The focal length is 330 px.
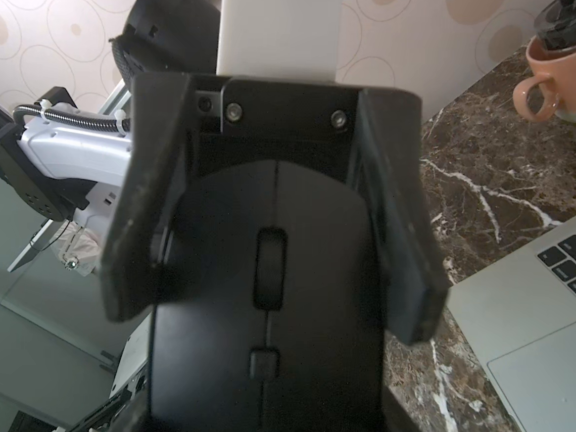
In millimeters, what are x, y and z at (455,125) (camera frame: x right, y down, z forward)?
(268, -136, 563)

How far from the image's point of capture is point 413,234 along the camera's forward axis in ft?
0.24

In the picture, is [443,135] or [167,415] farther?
[443,135]

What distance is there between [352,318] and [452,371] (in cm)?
31.2

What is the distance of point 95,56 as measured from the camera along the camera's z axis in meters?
0.60

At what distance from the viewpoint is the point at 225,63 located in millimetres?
123

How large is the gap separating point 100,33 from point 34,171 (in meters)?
0.40

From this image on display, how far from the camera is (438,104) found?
2.241 feet

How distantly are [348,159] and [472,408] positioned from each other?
0.29 meters

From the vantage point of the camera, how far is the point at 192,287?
79mm

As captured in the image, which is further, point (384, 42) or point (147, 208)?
point (384, 42)

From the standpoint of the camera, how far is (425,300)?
2.55 inches

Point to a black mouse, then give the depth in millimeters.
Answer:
(266, 385), 75 millimeters

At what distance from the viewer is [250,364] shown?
0.07 m

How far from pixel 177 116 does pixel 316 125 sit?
0.164 feet

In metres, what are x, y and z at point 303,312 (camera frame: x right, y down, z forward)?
(0.003, 0.021, 0.079)

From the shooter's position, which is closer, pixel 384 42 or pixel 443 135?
pixel 443 135

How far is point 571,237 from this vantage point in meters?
0.33
